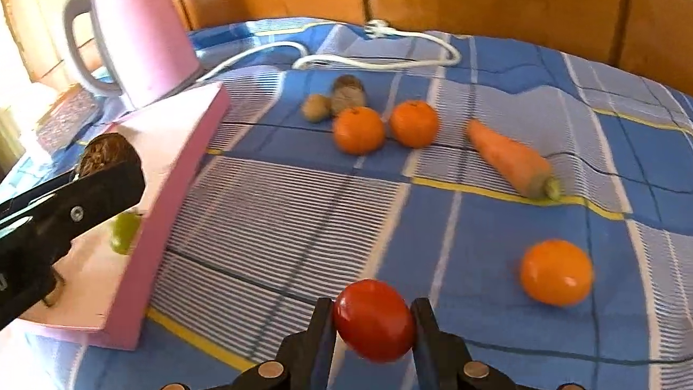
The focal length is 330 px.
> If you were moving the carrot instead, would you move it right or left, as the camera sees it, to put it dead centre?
left
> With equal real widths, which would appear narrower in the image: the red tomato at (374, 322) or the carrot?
the carrot
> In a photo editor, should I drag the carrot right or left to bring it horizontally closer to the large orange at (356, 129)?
left
